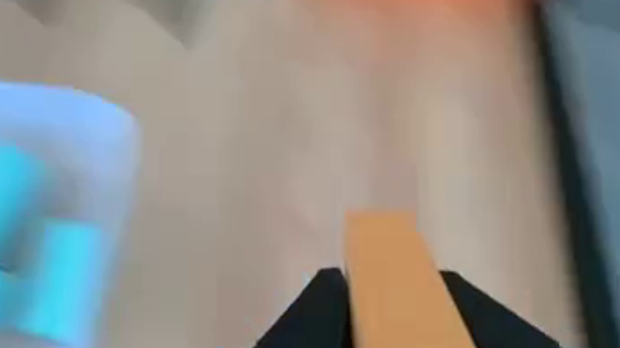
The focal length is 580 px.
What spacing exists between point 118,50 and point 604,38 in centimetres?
179.2

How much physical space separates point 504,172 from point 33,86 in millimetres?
339

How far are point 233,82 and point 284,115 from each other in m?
0.045

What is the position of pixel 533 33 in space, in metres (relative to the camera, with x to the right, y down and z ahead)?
(0.199, -0.125, 0.515)

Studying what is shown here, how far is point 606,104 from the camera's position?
167.2 centimetres

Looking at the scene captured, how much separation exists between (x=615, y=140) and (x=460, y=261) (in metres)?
1.447

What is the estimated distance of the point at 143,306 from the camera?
33.3 cm

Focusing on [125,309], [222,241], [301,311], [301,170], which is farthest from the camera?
[301,170]

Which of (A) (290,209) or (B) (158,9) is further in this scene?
(B) (158,9)

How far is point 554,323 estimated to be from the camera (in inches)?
14.70

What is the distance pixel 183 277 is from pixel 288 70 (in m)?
0.181

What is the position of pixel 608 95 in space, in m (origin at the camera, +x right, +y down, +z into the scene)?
(0.881, -0.231, 1.691)

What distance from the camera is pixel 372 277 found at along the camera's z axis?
0.303ft

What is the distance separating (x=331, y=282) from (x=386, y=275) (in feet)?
0.034

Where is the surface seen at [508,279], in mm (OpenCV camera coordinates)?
(135, 72, 386)

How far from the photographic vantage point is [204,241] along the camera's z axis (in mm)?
360

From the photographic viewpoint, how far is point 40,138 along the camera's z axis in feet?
1.112

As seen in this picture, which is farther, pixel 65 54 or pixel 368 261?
pixel 65 54

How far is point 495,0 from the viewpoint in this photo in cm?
50.4

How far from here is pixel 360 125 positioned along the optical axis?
1.410ft

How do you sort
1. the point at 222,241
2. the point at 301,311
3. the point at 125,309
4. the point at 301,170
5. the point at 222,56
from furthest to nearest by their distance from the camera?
the point at 222,56 → the point at 301,170 → the point at 222,241 → the point at 125,309 → the point at 301,311

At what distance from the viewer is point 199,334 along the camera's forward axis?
0.330 m

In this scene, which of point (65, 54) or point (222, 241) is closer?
point (222, 241)
